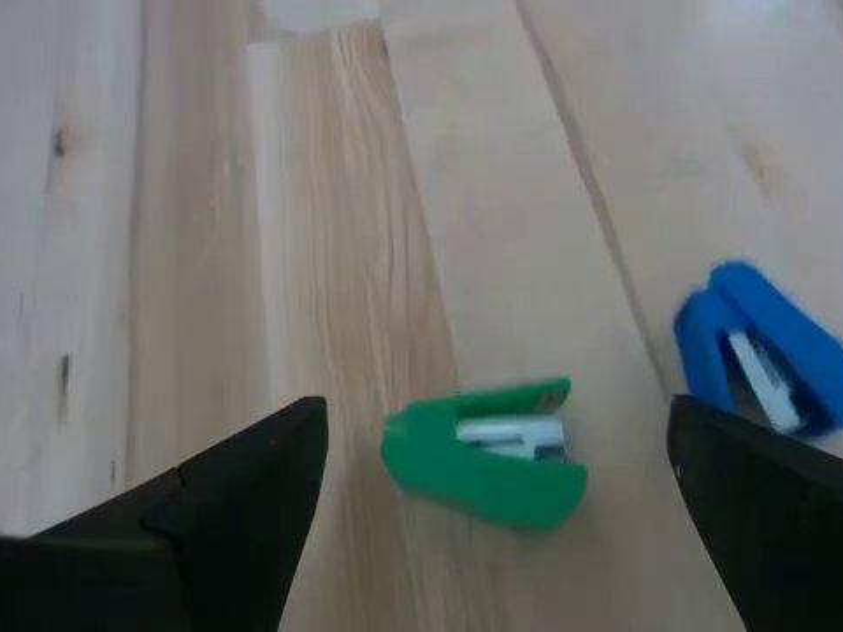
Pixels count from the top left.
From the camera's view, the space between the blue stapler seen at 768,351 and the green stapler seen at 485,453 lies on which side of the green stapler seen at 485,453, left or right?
right

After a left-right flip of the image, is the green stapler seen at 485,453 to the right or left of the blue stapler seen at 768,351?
right

